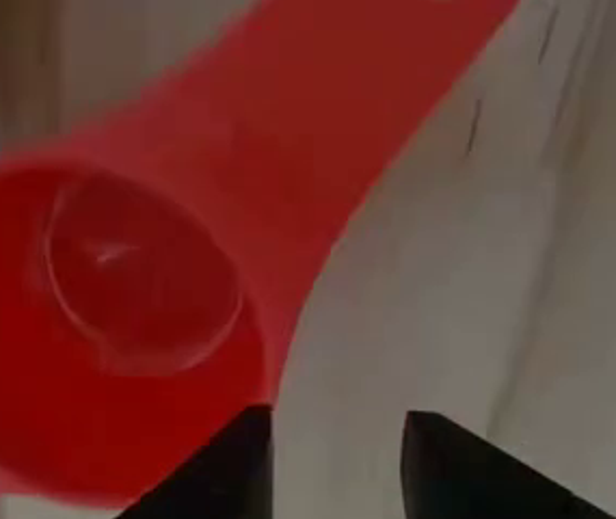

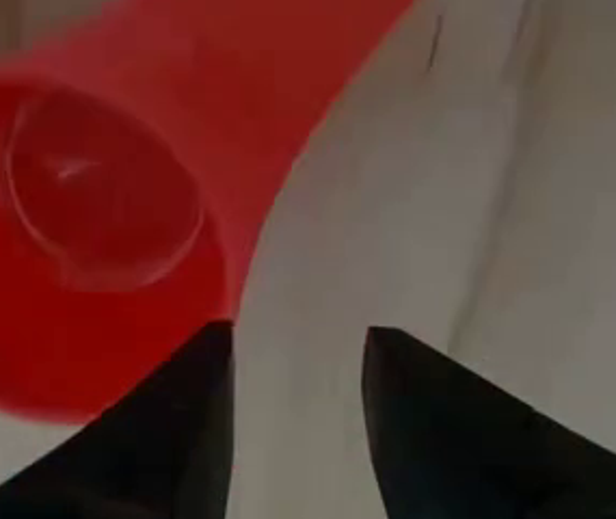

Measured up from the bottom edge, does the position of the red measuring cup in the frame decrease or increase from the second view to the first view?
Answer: decrease
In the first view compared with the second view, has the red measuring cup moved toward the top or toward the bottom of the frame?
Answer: toward the bottom
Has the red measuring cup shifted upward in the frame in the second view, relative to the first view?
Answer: yes
